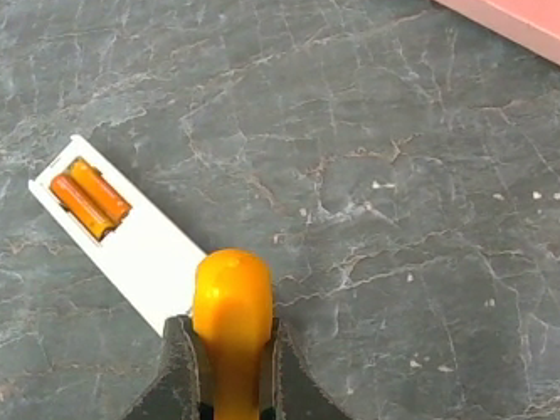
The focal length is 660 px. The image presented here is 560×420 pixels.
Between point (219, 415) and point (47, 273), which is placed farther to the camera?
point (47, 273)

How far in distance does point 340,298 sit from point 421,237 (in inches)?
1.52

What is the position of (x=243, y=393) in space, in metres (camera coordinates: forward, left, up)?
(0.132, 0.008, -0.038)

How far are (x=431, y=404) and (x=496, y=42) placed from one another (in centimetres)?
15.2

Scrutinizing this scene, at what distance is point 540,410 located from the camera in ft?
0.706

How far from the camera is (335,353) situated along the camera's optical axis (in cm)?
24.5

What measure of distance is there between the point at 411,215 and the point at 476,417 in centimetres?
8.0

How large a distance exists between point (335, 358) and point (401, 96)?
0.115 metres

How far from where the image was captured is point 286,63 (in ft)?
1.026

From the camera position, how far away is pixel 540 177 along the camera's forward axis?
25.0 centimetres

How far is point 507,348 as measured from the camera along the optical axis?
8.94 inches

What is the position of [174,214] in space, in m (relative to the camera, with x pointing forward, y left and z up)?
(0.296, 0.048, -0.002)

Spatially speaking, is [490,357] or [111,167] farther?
[111,167]

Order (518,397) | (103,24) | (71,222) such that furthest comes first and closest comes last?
1. (103,24)
2. (71,222)
3. (518,397)

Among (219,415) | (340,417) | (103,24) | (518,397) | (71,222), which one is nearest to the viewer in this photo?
(340,417)

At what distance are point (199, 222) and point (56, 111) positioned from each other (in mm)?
118

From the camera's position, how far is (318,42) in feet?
1.023

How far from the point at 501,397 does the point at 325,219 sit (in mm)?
96

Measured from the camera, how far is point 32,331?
0.960 feet

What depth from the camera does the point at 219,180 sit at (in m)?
0.296

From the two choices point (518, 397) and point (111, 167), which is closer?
point (518, 397)

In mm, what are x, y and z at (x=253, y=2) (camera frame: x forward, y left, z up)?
(337, 14, 103)

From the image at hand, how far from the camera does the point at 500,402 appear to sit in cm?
22.0
